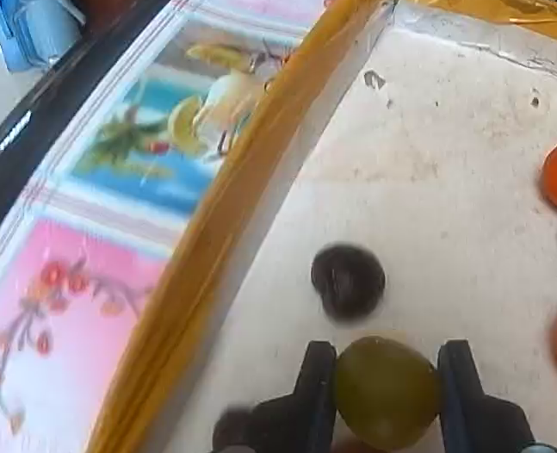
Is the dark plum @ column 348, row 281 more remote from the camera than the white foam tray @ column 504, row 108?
nope
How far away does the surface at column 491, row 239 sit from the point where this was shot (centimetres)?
The surface at column 491, row 239 sits about 19.7 centimetres away.
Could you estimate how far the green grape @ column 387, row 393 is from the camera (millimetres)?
About 105 millimetres from the camera.
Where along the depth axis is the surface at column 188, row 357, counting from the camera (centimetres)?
The surface at column 188, row 357 sits about 15.5 centimetres away.
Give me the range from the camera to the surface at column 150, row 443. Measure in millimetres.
About 147 millimetres from the camera.
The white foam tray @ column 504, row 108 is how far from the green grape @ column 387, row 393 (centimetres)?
Around 18.4 centimetres, point to point.
